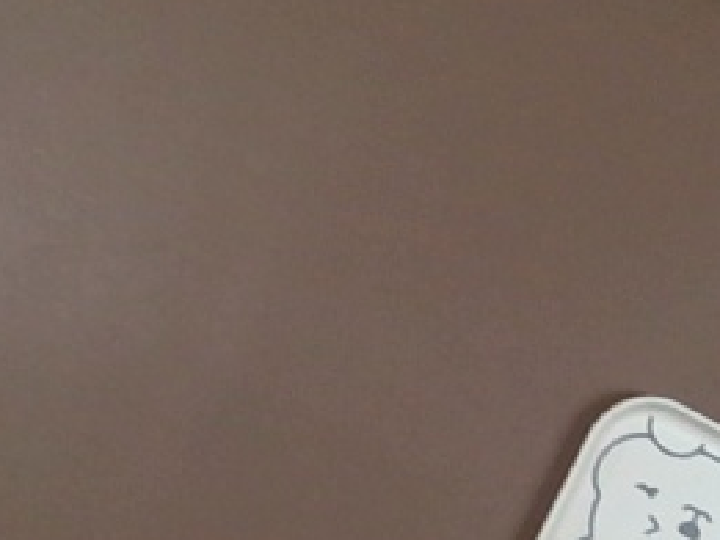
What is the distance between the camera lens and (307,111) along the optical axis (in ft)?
1.82

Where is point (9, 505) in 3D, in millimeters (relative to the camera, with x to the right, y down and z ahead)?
(-173, 116, 514)

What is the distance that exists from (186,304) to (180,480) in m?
0.09

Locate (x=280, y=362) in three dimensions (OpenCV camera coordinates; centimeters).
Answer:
(-4.0, 4.7, 53.5)

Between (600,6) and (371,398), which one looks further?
(600,6)

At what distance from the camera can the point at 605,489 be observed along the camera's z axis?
53.4 centimetres

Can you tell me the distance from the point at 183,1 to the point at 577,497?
320 millimetres

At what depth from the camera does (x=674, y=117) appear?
56.8 cm

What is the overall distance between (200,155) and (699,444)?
29.2 centimetres

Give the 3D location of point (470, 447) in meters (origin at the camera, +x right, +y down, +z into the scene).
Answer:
(0.056, 0.090, 0.535)

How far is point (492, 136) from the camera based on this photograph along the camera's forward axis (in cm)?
55.9

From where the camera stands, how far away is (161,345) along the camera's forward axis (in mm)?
531

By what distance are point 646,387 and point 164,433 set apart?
24.6cm

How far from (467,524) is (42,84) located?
1.007 feet

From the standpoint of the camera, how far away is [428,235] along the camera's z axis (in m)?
0.55

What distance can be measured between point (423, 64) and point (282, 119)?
77 millimetres

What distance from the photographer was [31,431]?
1.708 feet

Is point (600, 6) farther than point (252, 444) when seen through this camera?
Yes

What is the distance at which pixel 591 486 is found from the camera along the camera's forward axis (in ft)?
1.75

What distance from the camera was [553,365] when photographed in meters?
0.55
